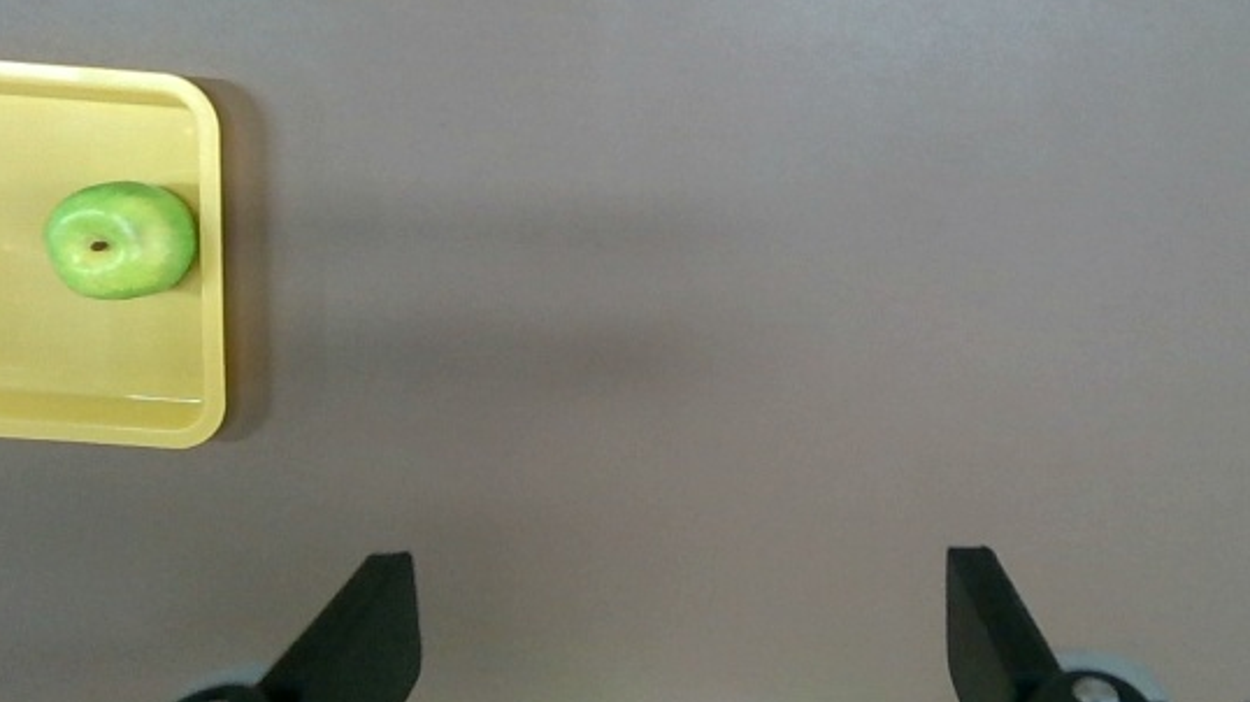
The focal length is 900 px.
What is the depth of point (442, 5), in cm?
60.9
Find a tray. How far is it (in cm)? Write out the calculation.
Position in the image: (98, 373)
Edges: (109, 70), (109, 442)
Size in the image = 442 - 70 = 372 px
Real size ≈ 26.1 cm
Distance from the camera = focal length * real size / size in the image = 900 * 26.1 / 372 = 63.1 cm
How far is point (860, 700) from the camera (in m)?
0.70
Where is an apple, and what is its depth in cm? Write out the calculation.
Position in the image: (119, 235)
Edges: (120, 182), (120, 298)
Size in the image = 298 - 182 = 116 px
Real size ≈ 7.5 cm
Distance from the camera = focal length * real size / size in the image = 900 * 7.5 / 116 = 58.2 cm
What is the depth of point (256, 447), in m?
0.67
